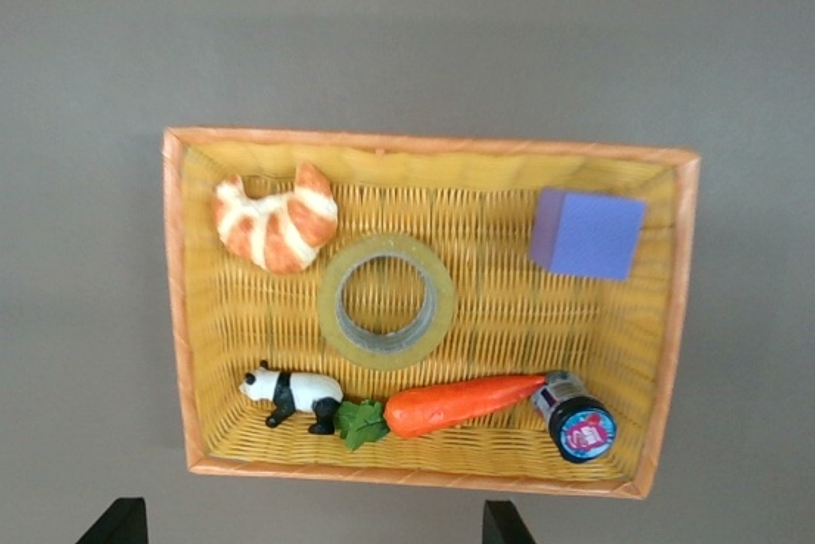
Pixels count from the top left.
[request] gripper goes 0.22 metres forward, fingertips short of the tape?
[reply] yes
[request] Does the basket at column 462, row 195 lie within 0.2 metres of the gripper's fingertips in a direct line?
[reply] no
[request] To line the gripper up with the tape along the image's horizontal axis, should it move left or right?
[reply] right
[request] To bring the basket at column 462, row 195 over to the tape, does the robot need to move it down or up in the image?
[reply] down
